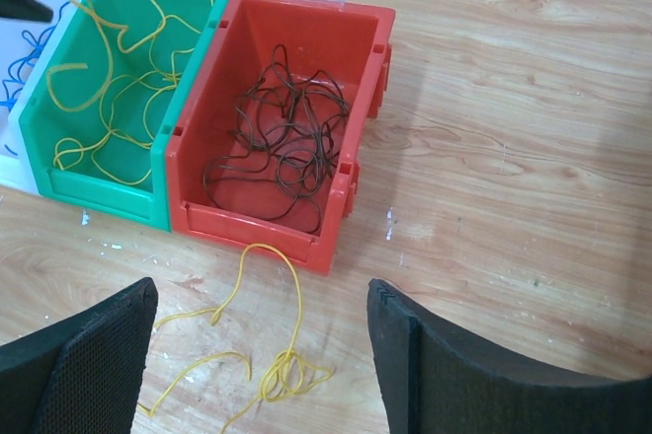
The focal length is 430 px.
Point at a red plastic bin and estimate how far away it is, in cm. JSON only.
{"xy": [334, 36], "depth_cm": 31.0}
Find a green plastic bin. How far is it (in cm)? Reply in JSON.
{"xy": [81, 186], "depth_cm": 32.3}
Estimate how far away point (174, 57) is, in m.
0.38
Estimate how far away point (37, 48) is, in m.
0.42
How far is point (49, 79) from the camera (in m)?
0.31
